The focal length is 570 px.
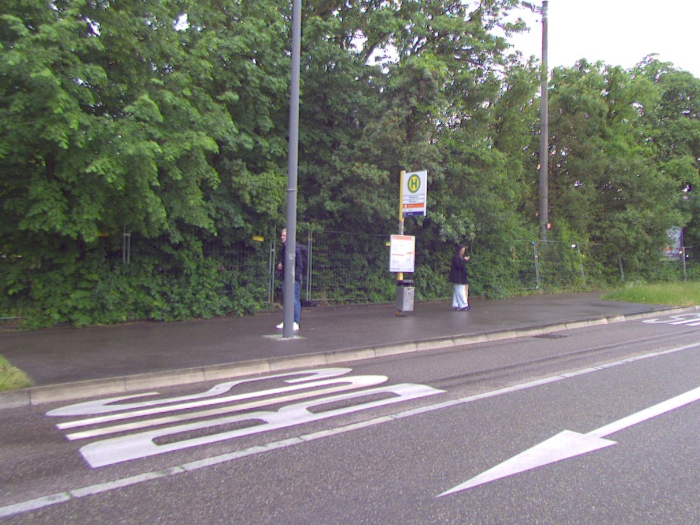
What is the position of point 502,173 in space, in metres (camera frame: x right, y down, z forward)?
(4.77, -2.67, 17.78)

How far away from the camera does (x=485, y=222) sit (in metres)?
19.2

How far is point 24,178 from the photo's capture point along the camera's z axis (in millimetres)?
10125

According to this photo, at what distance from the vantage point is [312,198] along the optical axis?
48.8 ft

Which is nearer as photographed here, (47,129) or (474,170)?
(47,129)

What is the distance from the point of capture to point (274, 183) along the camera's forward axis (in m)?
13.3

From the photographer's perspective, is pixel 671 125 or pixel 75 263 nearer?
pixel 75 263

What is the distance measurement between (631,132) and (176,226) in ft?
83.1

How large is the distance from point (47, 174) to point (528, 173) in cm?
2000

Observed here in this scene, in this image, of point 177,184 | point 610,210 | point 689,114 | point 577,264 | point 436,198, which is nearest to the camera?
point 177,184

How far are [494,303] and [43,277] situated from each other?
11.6 metres

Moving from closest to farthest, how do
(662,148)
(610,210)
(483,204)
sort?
1. (483,204)
2. (610,210)
3. (662,148)

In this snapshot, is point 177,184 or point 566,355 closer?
point 566,355

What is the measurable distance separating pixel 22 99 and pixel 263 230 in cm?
604

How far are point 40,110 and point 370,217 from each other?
8.06 meters

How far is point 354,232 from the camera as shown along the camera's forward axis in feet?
53.4

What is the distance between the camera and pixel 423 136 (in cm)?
1629

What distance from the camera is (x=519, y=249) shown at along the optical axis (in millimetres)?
20789

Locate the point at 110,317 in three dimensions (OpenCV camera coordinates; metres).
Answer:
(-4.77, 1.05, 11.64)

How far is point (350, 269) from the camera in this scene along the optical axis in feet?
53.9

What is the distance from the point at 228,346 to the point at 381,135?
815 centimetres

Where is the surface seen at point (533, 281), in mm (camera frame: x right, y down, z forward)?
(6982, 685, 21579)

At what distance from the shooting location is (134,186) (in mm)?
10204
